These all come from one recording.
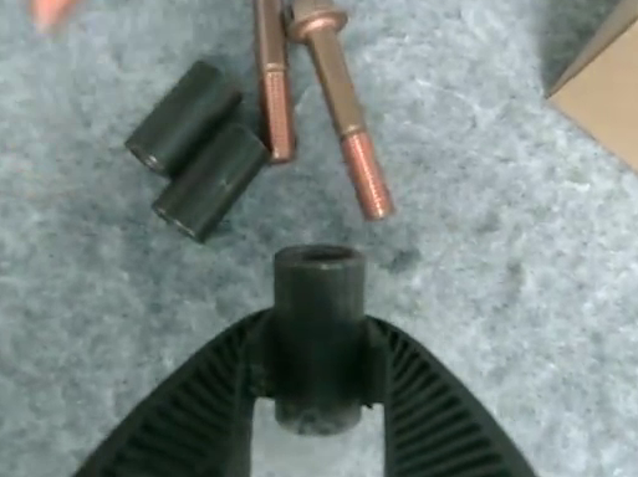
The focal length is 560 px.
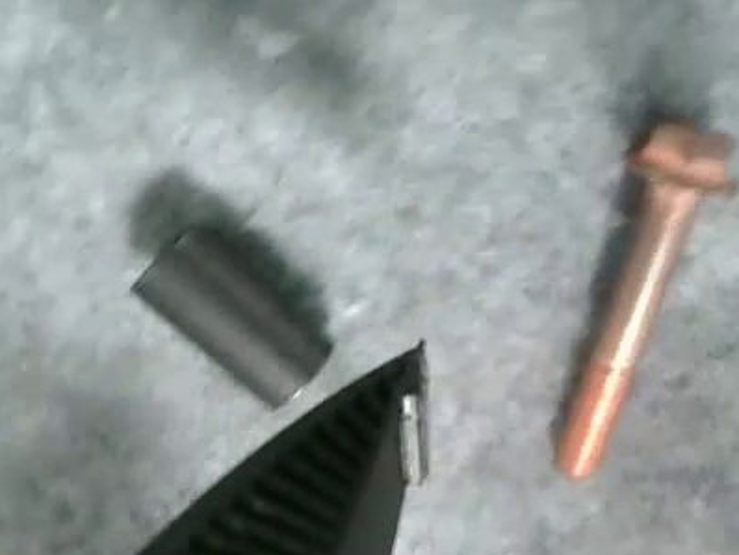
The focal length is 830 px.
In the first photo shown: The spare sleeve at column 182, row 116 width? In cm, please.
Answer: 1.7 centimetres
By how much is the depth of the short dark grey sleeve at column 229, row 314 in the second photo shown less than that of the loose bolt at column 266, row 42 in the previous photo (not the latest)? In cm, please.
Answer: 3.3 centimetres
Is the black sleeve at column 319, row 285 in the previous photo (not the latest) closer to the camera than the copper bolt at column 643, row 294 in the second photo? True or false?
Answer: true
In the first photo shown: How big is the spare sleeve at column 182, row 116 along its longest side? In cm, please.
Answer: 3.6 centimetres
